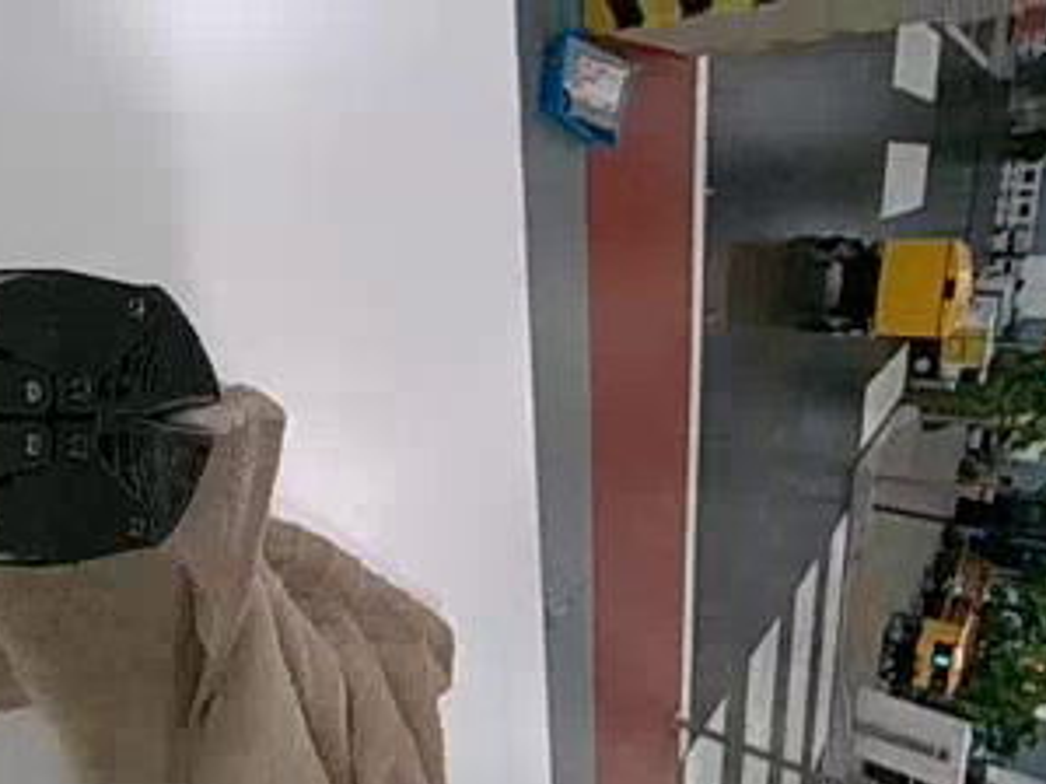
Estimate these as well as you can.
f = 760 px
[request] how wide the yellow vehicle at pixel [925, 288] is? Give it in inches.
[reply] 19.8in or so.
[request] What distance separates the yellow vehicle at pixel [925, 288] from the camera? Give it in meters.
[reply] About 4.050m.
